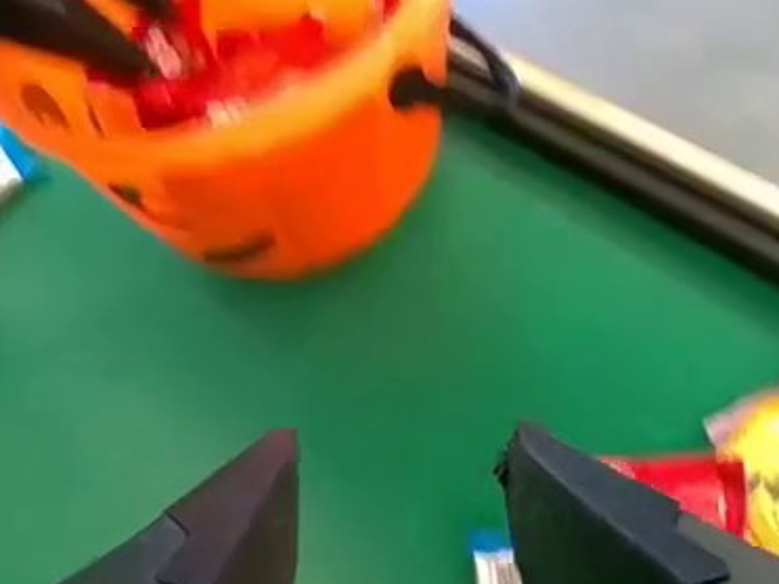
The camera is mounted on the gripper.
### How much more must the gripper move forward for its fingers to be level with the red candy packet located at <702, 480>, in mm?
122 millimeters

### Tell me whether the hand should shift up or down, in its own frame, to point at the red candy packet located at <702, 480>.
down

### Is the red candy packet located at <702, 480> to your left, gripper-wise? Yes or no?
no

